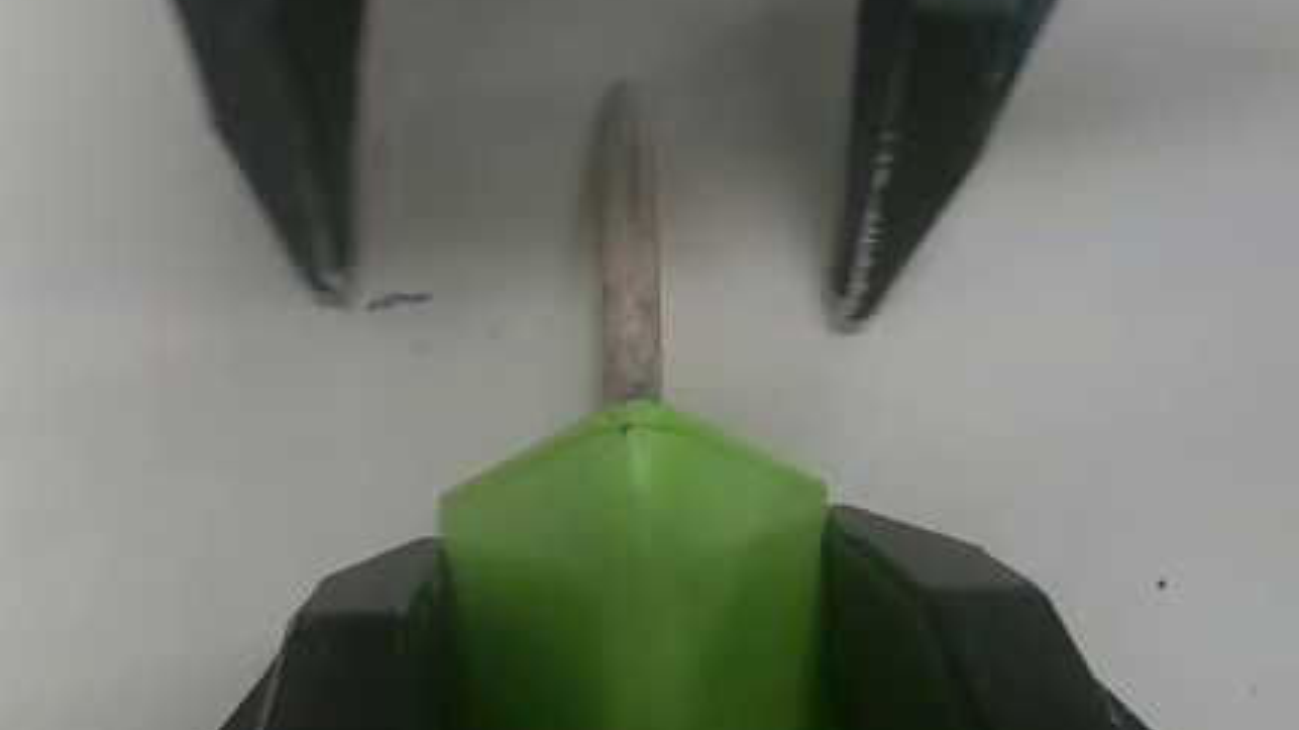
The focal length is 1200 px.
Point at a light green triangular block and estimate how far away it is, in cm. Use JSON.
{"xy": [637, 676], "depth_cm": 7.9}
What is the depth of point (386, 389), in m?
0.107
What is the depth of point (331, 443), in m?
0.106
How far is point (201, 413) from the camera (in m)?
0.107
